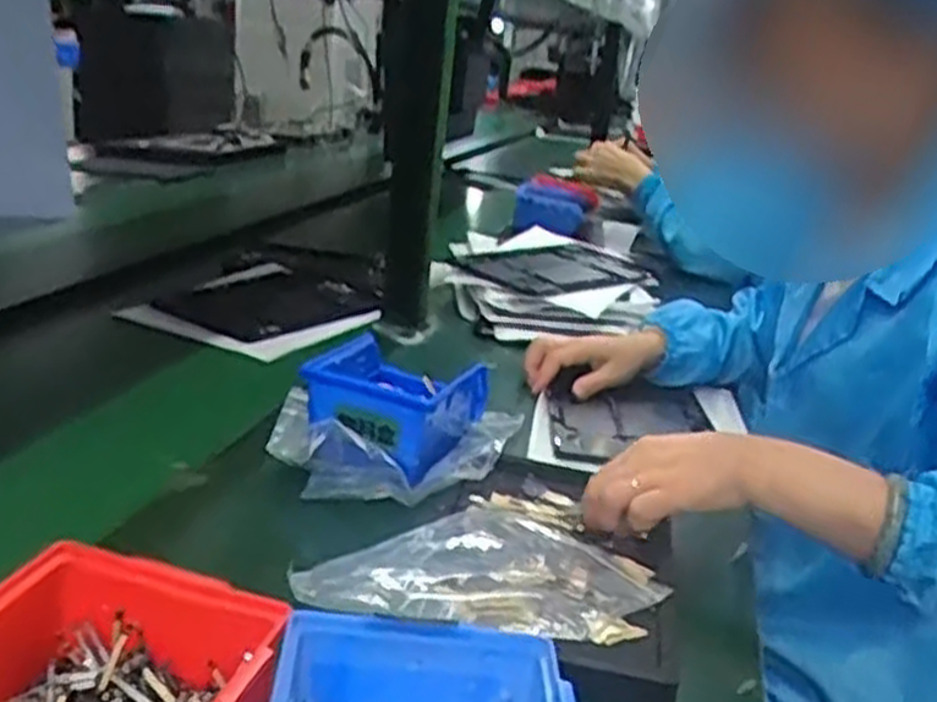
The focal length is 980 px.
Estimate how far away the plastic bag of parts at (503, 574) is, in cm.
61.4
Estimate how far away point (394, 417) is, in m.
0.74
